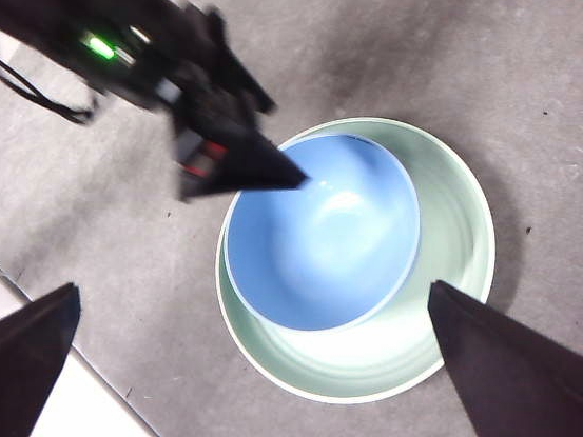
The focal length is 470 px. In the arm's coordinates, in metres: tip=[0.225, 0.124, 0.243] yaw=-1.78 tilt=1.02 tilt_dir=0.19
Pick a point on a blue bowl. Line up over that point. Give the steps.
Blue bowl: at (319, 253)
Going straight down, the gripper lands at: (450, 393)
Gap right in the picture ~ -0.071 m
Gap up in the picture ~ 0.100 m
Picture right, in the arm's axes = (cos(yaw), sin(yaw)) = (cos(-1.78), sin(-1.78)) = (-0.208, -0.978)
Picture up, in the arm's axes = (-sin(yaw), cos(yaw)) = (0.978, -0.208)
Move = gap right * picture right + gap up * picture up = -0.071 * (-0.208, -0.978) + 0.100 * (0.978, -0.208) = (0.113, 0.049) m
Goal = tip + move = (0.225, 0.124) + (0.113, 0.049) = (0.338, 0.173) m
Distance to move = sqrt(0.113**2 + 0.049**2) = 0.123 m
Lined up already (within 0.02 m)? 0.123 >= 0.02, so no
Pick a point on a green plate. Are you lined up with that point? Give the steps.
Green plate: at (370, 360)
Going straight down, the gripper lands at: (450, 393)
Gap right in the picture ~ -0.046 m
Gap up in the picture ~ 0.022 m
Picture right, in the arm's axes = (cos(yaw), sin(yaw)) = (cos(-1.78), sin(-1.78)) = (-0.208, -0.978)
Picture up, in the arm's axes = (-sin(yaw), cos(yaw)) = (0.978, -0.208)
Move = gap right * picture right + gap up * picture up = -0.046 * (-0.208, -0.978) + 0.022 * (0.978, -0.208) = (0.031, 0.040) m
Goal = tip + move = (0.225, 0.124) + (0.031, 0.040) = (0.256, 0.164) m
Distance to move = sqrt(0.031**2 + 0.040**2) = 0.051 m
Lined up (within 0.02 m)? 0.051 >= 0.02, so no
